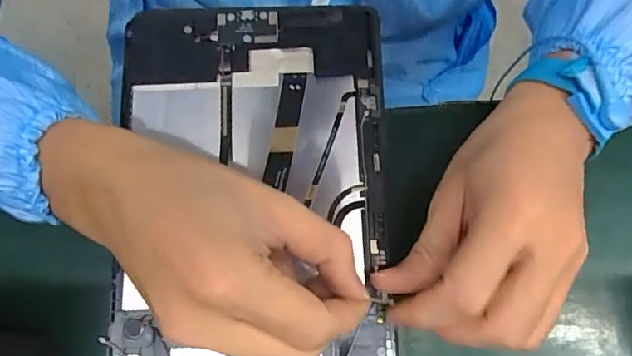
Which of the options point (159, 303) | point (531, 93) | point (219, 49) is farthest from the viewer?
point (219, 49)

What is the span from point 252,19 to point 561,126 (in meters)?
0.184

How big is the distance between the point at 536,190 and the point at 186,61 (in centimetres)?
20.7

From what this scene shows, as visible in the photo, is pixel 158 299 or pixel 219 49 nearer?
pixel 158 299

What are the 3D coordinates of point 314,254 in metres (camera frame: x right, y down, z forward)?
(-0.001, 0.035, 0.224)

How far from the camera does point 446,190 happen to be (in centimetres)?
25.0

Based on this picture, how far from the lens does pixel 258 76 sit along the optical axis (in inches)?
11.67

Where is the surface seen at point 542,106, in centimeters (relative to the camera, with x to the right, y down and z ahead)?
(11.7, -3.7, 25.9)

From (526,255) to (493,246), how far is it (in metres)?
0.018

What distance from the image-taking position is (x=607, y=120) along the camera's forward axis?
10.15 inches

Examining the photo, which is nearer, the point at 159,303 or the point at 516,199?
the point at 159,303

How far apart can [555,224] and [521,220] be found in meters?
0.017

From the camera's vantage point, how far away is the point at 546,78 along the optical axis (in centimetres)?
26.8

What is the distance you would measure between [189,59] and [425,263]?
0.596 ft

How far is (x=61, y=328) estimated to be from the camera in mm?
308

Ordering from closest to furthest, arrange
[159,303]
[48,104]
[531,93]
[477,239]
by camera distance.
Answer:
[159,303] < [477,239] < [48,104] < [531,93]

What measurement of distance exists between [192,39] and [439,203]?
0.175m

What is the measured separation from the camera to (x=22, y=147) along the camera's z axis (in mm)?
228

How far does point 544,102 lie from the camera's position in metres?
0.260

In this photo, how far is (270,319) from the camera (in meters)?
0.184

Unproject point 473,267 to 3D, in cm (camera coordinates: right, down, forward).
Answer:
(6.6, 3.8, 20.7)

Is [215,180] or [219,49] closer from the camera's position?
[215,180]

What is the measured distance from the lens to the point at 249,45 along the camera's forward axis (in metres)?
0.299
